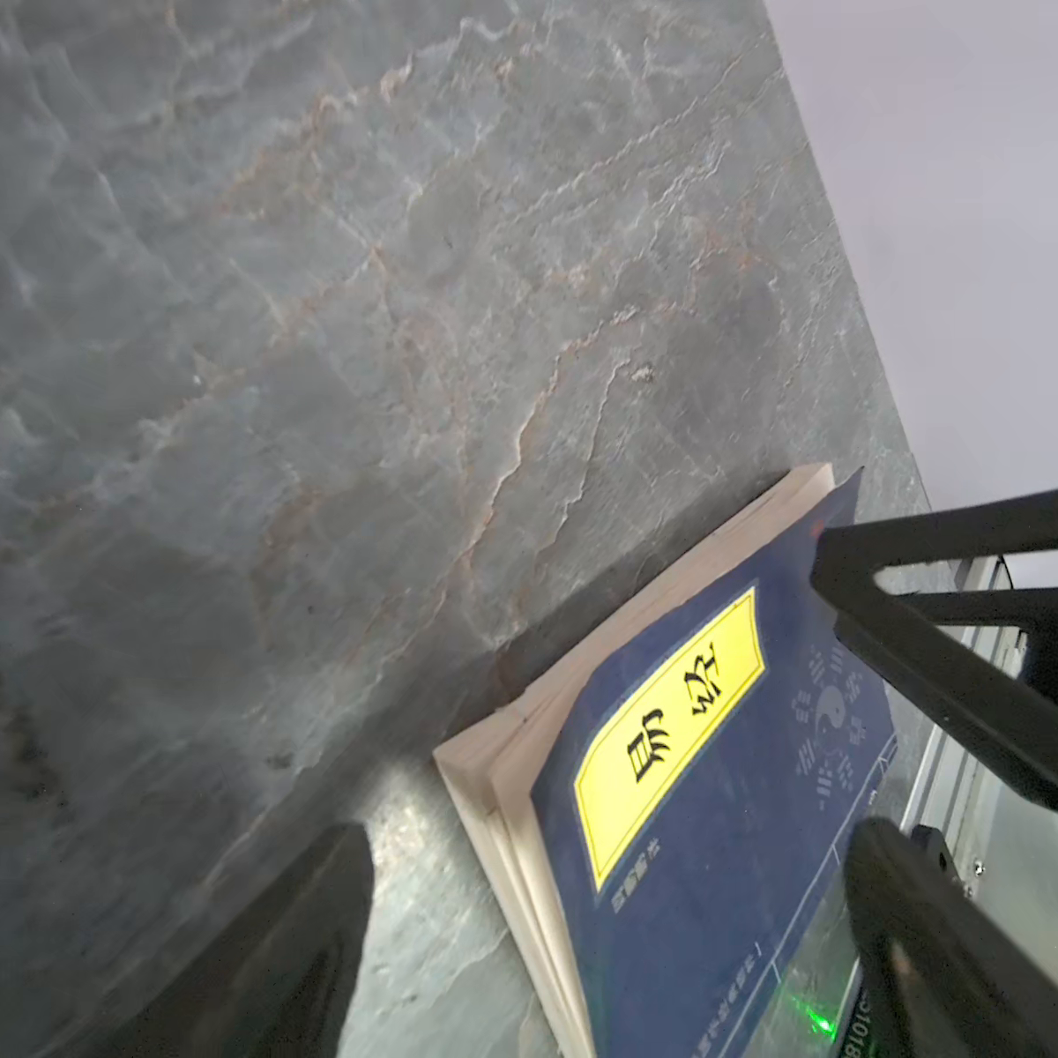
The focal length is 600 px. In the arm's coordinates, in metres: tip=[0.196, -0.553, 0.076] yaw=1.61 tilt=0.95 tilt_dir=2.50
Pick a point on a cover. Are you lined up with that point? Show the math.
Cover: pixel (694, 823)
Going straight down, the gripper lands at: (468, 820)
Gap right in the image: about 0.076 m
Gap up in the image: about -0.013 m
Image right, in the arm's axes = (cos(yaw), sin(yaw)) = (cos(1.61), sin(1.61)) = (-0.039, 0.999)
Image up, in the arm's axes = (-sin(yaw), cos(yaw)) = (-0.999, -0.039)
Move = gap right * image right + gap up * image up = 0.076 * (-0.039, 0.999) + (-0.013) * (-0.999, -0.039) = (0.010, 0.076) m
Target = tip + move = (0.196, -0.553) + (0.010, 0.076) = (0.206, -0.477) m
Distance to move = sqrt(0.010^2 + 0.076^2) = 0.077 m
Lined up (within 0.02 m)? 0.077 >= 0.02, so no
